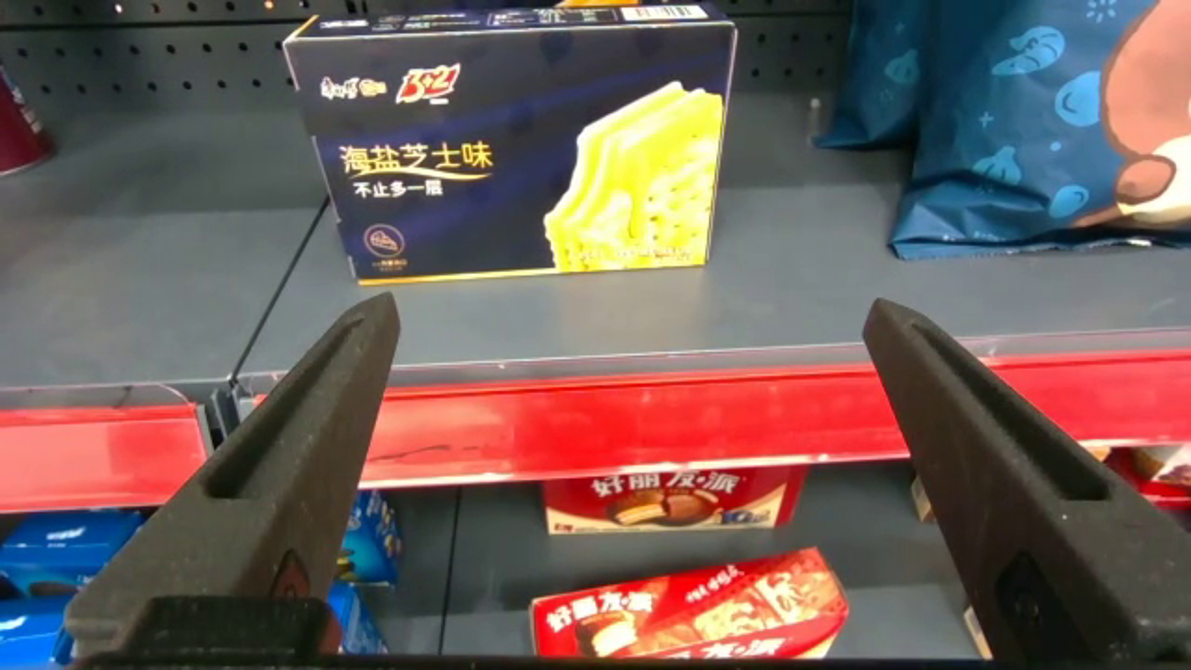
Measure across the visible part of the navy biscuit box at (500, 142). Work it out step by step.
Physical size ≈ 16.8 cm
Endpoints: (317, 150), (721, 133)
Size in pixels = √((721 − 317)² + (150 − 133)²) = 404 px
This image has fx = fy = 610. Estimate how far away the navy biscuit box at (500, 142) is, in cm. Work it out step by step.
Distance = focal length × physical size ÷ size in pixels = 610 × 16.8 ÷ 404 = 25.4 cm
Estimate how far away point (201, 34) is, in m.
0.429
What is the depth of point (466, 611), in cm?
58.1
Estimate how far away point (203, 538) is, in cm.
6.7
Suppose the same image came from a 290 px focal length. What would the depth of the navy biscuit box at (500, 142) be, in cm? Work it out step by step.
Distance = focal length × physical size ÷ size in pixels = 290 × 16.8 ÷ 404 = 12.1 cm
